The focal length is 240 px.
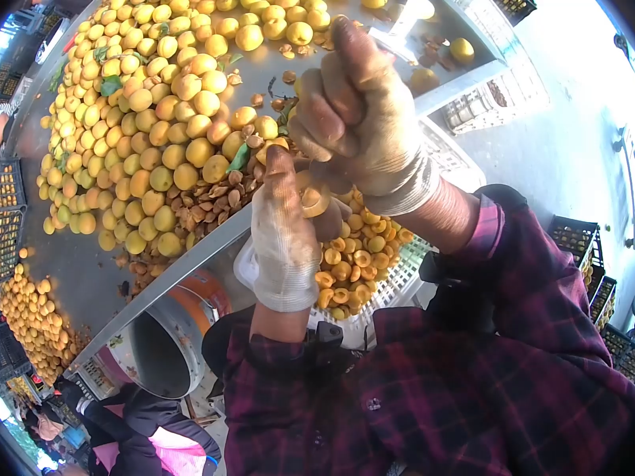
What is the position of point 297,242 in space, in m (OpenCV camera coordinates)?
(-0.015, 0.003, 0.188)

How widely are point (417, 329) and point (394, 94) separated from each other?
1.160 feet

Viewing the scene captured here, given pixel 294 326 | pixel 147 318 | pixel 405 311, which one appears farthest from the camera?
pixel 147 318

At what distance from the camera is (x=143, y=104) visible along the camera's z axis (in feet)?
0.943

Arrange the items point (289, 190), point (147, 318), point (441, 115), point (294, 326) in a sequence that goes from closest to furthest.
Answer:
point (289, 190) → point (294, 326) → point (147, 318) → point (441, 115)

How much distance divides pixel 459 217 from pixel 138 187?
44.0 cm

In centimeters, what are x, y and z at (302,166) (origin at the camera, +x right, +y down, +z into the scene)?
(-1.3, -6.4, 21.1)

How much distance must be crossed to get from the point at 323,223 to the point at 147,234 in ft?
0.983

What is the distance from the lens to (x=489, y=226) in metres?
0.170

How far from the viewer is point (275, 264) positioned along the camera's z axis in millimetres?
190

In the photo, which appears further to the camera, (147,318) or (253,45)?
(147,318)

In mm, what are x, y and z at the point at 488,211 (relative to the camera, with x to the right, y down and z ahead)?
(147, -22, 170)

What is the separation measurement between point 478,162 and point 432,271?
72.0cm

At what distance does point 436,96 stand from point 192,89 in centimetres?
36.0

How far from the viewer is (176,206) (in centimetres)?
32.4

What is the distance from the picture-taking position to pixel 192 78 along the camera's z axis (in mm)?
277

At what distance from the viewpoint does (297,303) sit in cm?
20.4

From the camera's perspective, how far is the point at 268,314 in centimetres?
20.9

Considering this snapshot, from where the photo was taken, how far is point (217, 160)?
0.971 feet

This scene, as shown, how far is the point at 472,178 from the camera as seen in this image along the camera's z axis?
1.562ft

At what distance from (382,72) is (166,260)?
393 millimetres

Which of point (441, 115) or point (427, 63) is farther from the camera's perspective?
point (441, 115)
